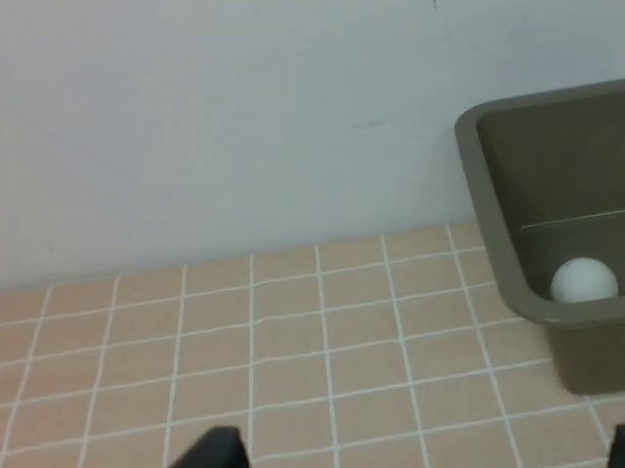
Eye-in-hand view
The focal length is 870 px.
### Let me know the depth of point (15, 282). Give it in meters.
0.661 m

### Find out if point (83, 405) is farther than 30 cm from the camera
yes

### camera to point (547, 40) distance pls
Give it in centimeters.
55.8 cm

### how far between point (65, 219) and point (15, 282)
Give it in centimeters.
7.0 cm

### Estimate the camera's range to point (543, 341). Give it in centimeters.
52.1 cm

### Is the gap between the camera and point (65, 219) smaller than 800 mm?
yes

